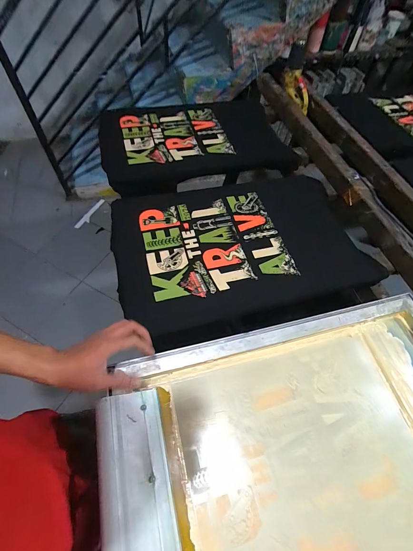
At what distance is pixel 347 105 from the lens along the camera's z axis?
42.96 inches

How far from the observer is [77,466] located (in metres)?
0.44

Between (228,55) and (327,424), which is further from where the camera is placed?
(228,55)

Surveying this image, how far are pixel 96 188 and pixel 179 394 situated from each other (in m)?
1.90

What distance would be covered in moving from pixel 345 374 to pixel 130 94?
209.2 cm

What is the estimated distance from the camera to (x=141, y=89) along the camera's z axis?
1776 mm

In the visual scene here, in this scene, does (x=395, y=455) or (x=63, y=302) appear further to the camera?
(x=63, y=302)

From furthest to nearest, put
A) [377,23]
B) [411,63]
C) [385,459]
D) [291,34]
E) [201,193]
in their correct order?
[411,63] > [377,23] > [291,34] > [201,193] > [385,459]

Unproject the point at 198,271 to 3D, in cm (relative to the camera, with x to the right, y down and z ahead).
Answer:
(-1.8, -0.8, 62.6)

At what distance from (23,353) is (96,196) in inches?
72.09

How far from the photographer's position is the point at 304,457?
0.44 m

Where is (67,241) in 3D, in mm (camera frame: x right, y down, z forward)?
(-987, -239, 1893)

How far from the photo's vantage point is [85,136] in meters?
2.07

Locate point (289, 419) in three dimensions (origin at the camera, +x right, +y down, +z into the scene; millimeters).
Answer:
(146, 253, 468)

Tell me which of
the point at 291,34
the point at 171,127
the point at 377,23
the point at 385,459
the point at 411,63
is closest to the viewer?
the point at 385,459

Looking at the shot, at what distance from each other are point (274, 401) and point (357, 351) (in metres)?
0.21

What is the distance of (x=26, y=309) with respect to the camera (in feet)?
5.22

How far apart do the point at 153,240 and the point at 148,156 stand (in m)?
0.33

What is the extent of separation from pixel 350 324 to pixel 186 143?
733 millimetres

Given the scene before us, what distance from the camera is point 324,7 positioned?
4.702 ft

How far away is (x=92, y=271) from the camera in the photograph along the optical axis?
1.70 meters

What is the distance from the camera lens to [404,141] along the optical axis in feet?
3.22

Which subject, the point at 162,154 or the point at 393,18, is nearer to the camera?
the point at 162,154
